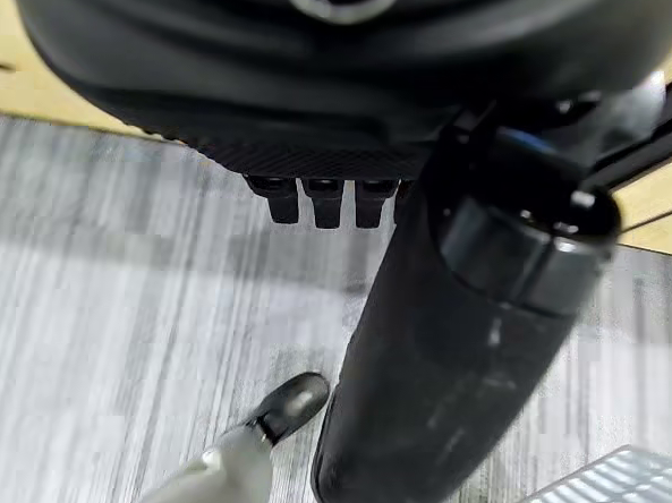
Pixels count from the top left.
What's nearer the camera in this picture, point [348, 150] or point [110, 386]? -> Closer: point [348, 150]
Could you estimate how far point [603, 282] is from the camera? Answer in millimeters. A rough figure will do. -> 684 mm or so.
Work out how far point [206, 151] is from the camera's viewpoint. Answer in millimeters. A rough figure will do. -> Roughly 76 mm from the viewpoint.
